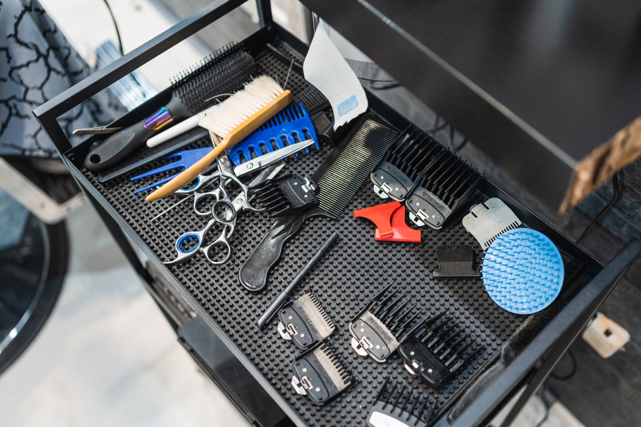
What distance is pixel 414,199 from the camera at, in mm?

832

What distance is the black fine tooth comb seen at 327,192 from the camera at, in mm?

852

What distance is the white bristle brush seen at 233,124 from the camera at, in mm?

882

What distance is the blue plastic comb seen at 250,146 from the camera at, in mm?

881

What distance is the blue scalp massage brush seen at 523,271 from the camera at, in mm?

779

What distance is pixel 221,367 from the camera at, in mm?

978

